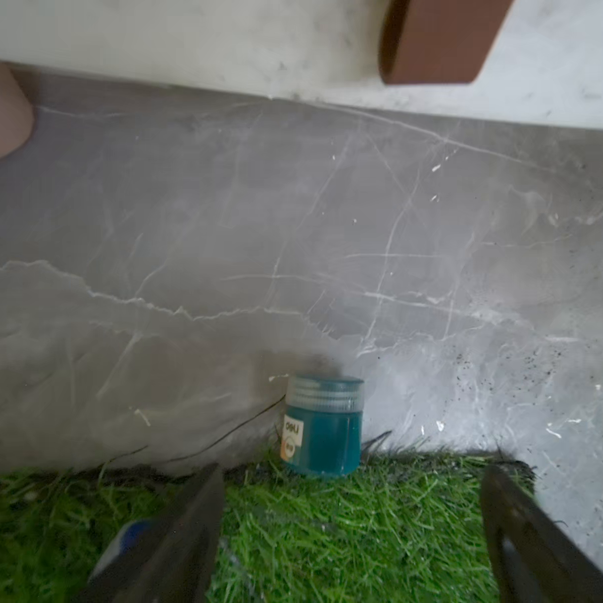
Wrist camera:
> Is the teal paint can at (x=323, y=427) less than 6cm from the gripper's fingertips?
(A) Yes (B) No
(A) Yes
